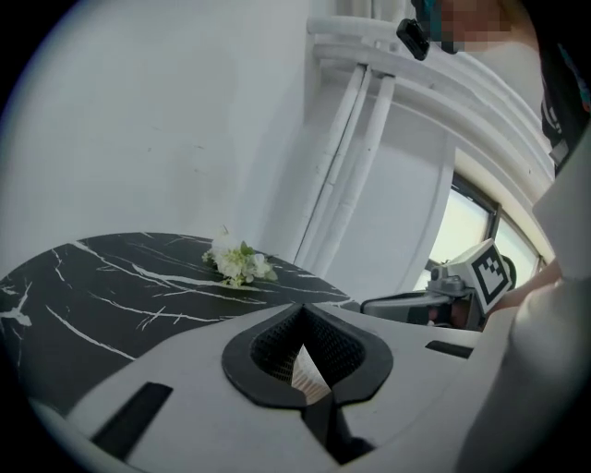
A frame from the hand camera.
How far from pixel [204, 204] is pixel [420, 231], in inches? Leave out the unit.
45.5
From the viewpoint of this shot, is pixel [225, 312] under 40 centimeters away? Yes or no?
yes
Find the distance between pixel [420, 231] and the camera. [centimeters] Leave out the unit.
71.7
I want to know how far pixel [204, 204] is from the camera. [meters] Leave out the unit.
0.456
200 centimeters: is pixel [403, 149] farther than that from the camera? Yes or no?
no
